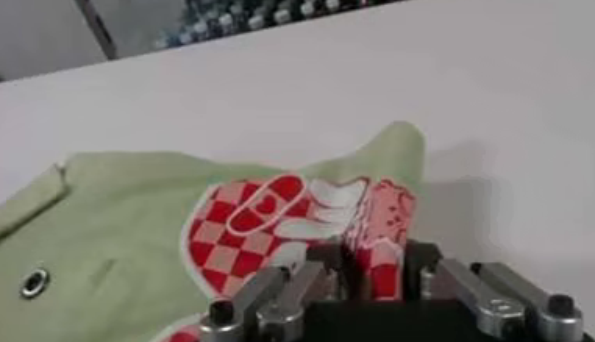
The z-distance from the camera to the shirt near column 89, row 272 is 31.0 centimetres.
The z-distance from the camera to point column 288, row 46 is 48.9 centimetres.
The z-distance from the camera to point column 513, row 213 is 23.4 centimetres.
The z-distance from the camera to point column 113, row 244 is 32.4 centimetres.
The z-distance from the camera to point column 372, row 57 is 41.1 centimetres.
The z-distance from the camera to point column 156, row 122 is 44.9 centimetres.
